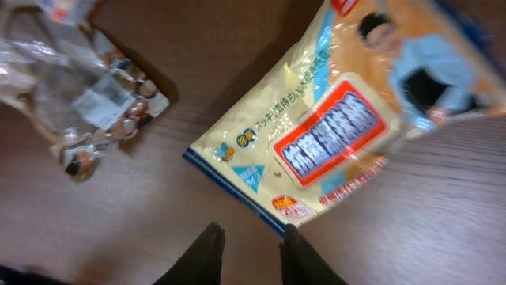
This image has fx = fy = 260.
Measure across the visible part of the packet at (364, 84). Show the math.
Physical size: about 21.0 cm
Edge pixels: (206, 173), (462, 29)
Apparent size = sqrt((462 - 206)^2 + (173 - 29)^2) = 294 px
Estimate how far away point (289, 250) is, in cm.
7.6
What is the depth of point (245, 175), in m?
0.229
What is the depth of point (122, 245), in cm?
36.4
